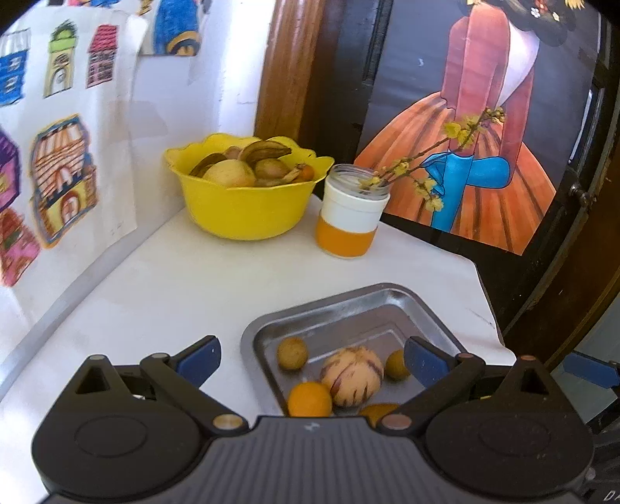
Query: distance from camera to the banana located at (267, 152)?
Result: 36.7 cm.
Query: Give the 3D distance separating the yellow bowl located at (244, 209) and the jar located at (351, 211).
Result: Straight line: 12.0 cm.
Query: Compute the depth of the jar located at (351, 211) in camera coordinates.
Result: That's 32.4 cm.
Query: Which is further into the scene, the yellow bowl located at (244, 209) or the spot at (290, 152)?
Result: The spot at (290, 152) is deeper.
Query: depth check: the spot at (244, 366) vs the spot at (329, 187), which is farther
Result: The spot at (329, 187).
